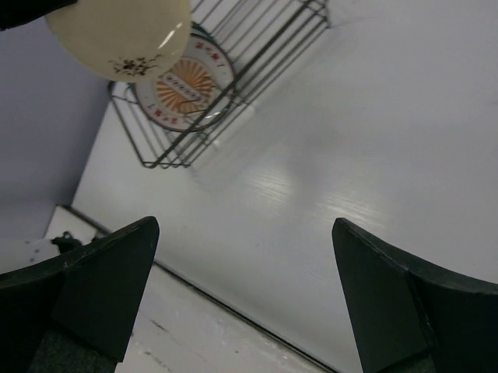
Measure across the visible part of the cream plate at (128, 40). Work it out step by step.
Physical span: about 14.0 cm
Opposite edges: (58, 41), (187, 41)
Apparent span = 187 - 58 = 129 px
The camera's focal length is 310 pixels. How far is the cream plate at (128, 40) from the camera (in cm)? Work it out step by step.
Depth = focal length * physical span / apparent span = 310 * 14.0 / 129 = 33.6 cm
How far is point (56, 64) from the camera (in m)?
0.722
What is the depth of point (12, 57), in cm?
65.3
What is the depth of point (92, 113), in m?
0.818
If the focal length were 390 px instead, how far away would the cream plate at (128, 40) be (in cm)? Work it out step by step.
Depth = focal length * physical span / apparent span = 390 * 14.0 / 129 = 42.3 cm
